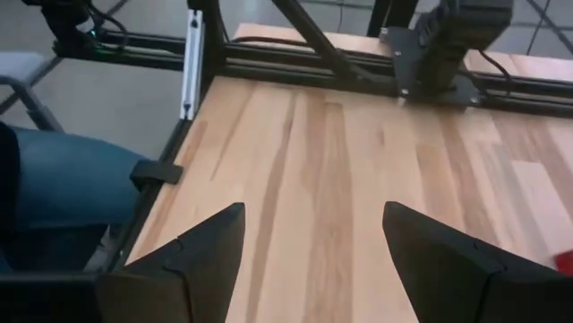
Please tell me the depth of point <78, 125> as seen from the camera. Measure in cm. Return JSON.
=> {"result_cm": 150.9}
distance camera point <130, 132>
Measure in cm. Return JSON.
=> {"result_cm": 149.1}
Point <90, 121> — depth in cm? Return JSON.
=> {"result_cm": 152.6}
